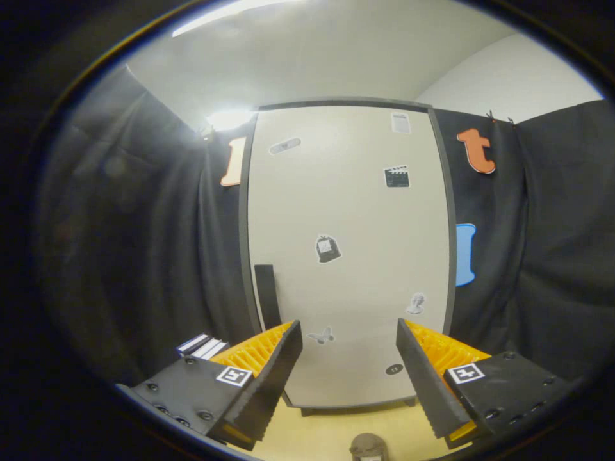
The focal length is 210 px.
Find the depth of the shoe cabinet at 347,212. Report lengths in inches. ~13.3 inches
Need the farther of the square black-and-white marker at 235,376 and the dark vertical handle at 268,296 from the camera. the dark vertical handle
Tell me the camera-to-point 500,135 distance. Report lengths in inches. ~24.4 inches
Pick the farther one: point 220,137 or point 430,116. point 220,137
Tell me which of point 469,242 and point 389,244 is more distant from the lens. point 469,242
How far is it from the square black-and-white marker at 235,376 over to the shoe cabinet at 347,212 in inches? ~12.2 inches
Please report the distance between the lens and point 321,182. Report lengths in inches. ~13.6 inches
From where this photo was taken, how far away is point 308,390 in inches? ~12.6 inches
